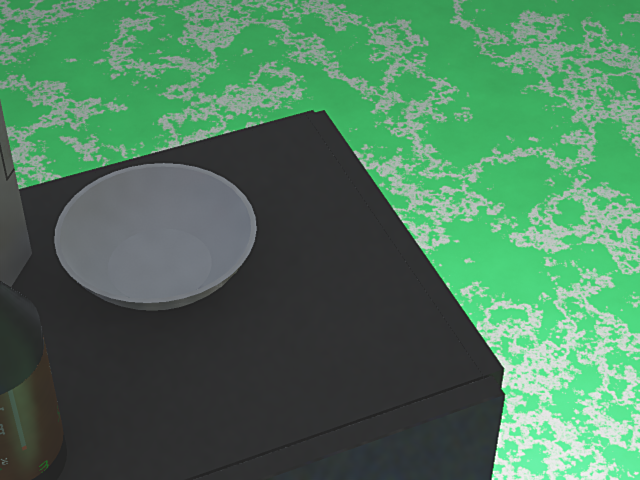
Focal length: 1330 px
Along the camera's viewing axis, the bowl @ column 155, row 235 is 77 centimetres out.
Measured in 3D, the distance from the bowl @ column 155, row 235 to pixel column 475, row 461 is 22 centimetres.
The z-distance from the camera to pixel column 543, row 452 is 137 centimetres.
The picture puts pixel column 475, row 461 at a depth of 72 centimetres.
